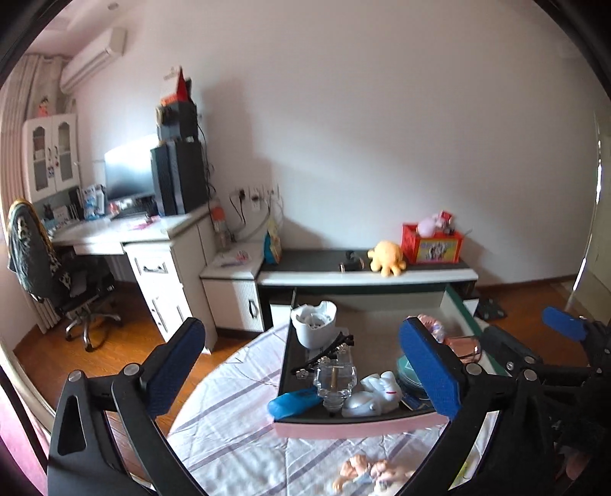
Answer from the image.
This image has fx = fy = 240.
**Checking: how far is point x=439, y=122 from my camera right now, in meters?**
1.053 m or so.

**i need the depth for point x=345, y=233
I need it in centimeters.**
Estimated at 136.7 cm.

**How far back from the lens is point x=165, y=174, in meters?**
0.948 m, roughly.

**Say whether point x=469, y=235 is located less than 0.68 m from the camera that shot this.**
No.

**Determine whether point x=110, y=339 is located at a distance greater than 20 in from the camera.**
Yes.

